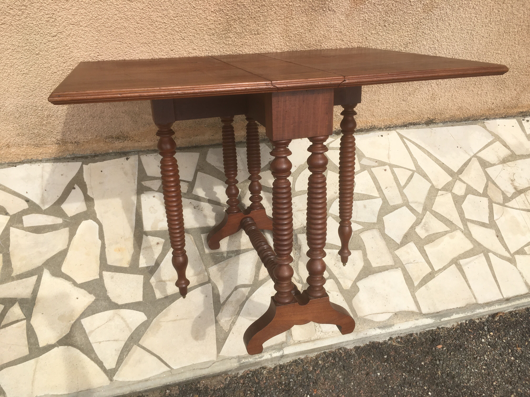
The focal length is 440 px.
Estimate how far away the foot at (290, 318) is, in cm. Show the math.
Endpoints: (243, 341), (351, 316)
Real span ≈ 30.4 cm
Span in the image = √((351 - 243)² + (341 - 316)²) = 111 px
Depth = focal length · real span / span in the image = 440 · 30.4 / 111 = 120.5 cm
